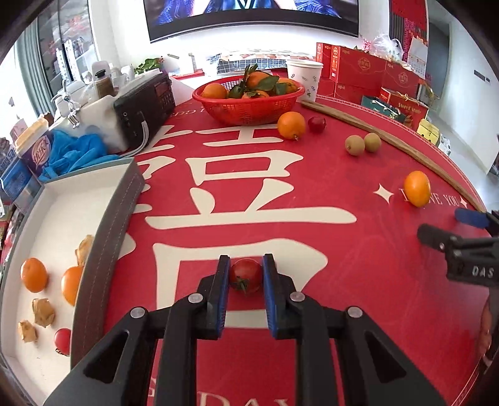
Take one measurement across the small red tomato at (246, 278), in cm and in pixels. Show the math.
Physical size ≈ 2.2 cm
Endpoints: (246, 257), (246, 294)
Apparent size = 294 - 257 = 37 px
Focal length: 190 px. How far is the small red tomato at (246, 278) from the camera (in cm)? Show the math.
Distance from the camera = focal length · physical size / apparent size = 190 · 2.2 / 37 = 11.3 cm
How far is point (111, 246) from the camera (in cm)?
12.9
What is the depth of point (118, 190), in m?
0.14
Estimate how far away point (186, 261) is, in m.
0.14
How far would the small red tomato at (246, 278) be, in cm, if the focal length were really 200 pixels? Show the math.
Distance from the camera = focal length · physical size / apparent size = 200 · 2.2 / 37 = 11.9 cm
